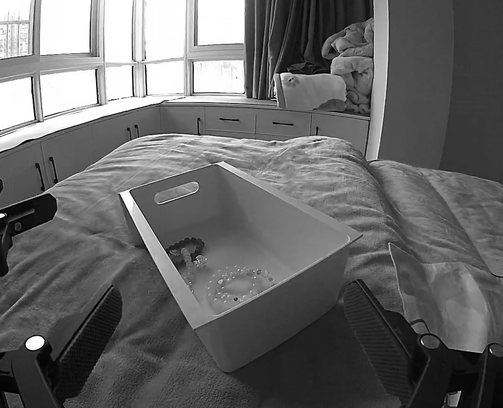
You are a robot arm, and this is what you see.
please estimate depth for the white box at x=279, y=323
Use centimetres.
23.6 centimeters
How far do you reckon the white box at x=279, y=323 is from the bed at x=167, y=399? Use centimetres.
13.0 centimeters
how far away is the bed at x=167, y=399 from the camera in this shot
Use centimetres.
20.0 centimeters
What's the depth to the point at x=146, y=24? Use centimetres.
214.5 centimeters
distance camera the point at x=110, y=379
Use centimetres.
21.1 centimeters
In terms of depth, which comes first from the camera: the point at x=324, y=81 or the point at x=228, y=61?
the point at x=324, y=81
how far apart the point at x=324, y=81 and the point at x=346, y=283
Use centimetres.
151.7 centimeters
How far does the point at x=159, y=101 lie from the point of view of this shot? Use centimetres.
182.2 centimeters
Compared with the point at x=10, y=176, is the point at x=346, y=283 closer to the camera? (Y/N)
Y
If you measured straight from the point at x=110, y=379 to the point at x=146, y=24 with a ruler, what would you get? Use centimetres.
287.6 centimeters
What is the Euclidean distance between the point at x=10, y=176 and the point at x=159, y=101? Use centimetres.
125.4 centimeters
